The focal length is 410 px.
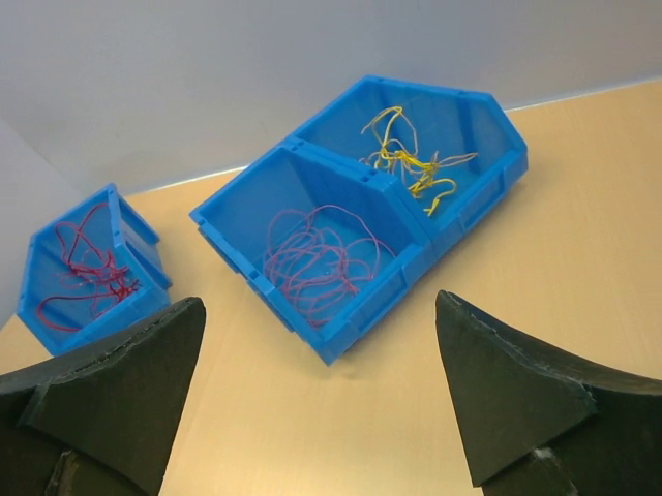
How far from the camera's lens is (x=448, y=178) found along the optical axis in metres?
0.51

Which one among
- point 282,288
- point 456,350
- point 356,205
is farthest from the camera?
point 282,288

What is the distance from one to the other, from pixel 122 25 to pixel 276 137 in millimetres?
274

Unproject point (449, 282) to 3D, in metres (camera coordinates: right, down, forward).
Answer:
(0.119, 0.032, 0.416)

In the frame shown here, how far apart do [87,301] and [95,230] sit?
0.12 meters

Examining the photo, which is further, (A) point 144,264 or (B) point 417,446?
(A) point 144,264

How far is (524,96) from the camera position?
1.811ft

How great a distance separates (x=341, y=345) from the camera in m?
0.37

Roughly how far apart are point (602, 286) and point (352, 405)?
243mm

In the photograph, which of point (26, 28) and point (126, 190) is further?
point (126, 190)

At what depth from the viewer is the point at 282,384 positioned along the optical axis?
1.347 feet

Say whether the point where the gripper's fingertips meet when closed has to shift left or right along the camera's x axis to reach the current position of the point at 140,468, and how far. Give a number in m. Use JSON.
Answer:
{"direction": "left", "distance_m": 0.042}

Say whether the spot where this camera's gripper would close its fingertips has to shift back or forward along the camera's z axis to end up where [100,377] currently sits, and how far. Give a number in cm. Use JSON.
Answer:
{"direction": "back", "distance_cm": 6.6}

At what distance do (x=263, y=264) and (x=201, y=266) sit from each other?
11.9 centimetres

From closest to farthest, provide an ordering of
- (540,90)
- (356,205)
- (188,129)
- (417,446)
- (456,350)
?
(456,350)
(417,446)
(356,205)
(540,90)
(188,129)

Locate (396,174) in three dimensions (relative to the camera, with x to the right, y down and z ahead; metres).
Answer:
(0.087, -0.105, 0.559)

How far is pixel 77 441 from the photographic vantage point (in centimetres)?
7.6

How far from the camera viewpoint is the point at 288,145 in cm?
50.6

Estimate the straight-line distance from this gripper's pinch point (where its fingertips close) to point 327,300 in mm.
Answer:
314

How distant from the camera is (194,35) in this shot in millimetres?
583

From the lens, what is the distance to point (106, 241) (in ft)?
2.22

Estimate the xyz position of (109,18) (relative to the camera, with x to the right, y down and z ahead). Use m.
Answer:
(-0.325, -0.339, 0.587)

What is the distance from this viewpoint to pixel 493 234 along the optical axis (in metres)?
0.44

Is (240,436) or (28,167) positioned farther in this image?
(28,167)

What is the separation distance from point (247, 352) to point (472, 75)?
1.507ft

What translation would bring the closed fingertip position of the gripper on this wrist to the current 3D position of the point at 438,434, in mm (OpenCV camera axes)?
(89, 127, 175)

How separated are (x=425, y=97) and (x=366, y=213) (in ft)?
0.52
